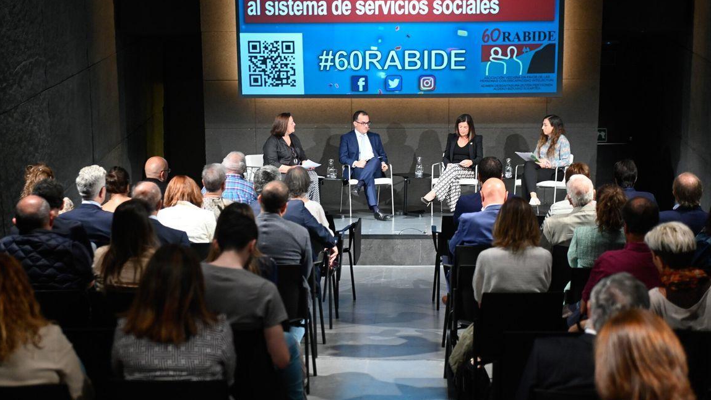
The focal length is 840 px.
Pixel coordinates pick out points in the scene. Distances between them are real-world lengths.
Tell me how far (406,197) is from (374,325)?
3.82 m

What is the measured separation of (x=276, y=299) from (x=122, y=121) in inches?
288

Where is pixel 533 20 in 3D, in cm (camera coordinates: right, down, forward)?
(197, -198, 931)

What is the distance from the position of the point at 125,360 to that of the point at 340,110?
747 centimetres

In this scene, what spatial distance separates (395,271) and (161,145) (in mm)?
5441

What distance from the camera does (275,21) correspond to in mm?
9476

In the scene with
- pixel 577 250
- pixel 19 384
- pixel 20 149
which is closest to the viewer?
pixel 19 384

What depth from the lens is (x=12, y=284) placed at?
2.66m

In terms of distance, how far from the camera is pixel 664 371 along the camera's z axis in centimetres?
205

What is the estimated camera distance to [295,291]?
4.45 meters

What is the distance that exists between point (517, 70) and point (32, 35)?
5.15m

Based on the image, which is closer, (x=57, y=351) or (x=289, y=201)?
(x=57, y=351)

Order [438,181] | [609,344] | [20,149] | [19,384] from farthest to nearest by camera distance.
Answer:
1. [438,181]
2. [20,149]
3. [19,384]
4. [609,344]

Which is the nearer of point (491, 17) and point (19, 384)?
point (19, 384)

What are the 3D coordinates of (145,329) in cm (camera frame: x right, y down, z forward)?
(-66, 40, 264)

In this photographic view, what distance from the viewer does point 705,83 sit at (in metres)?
8.68

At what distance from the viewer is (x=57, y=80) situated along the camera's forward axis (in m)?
7.35

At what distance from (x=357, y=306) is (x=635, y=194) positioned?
2.27 metres

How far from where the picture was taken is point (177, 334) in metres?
2.63

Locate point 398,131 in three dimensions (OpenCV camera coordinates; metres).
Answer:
(0.51, -0.80, 9.94)

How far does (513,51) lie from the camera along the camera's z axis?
9377 millimetres

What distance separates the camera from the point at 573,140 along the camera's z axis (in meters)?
9.78

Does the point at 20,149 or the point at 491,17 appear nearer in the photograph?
the point at 20,149
